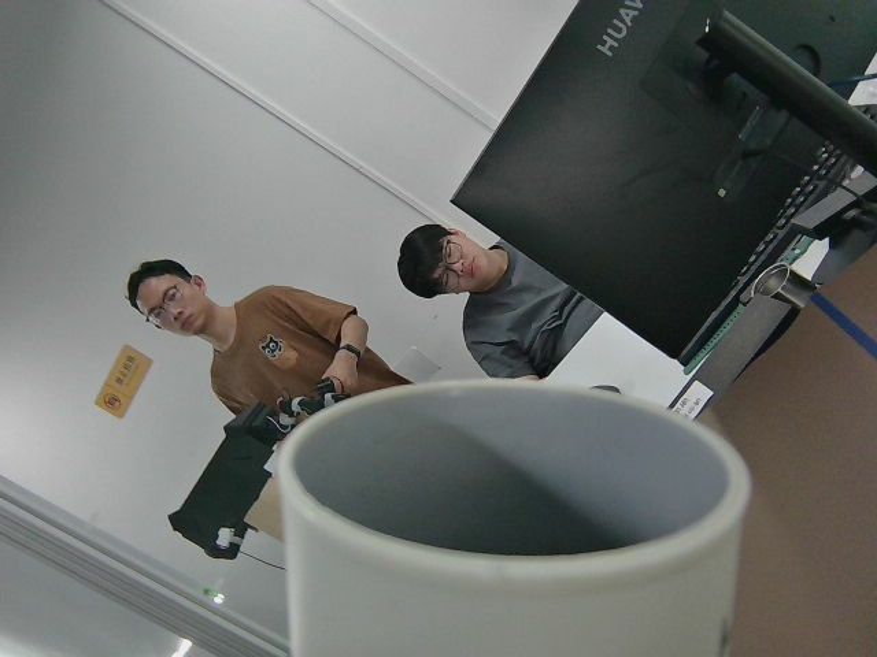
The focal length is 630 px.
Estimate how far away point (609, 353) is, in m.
1.162
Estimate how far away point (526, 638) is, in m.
0.087
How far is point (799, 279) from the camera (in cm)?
65.0
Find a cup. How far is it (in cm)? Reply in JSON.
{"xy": [470, 519], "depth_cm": 15.8}
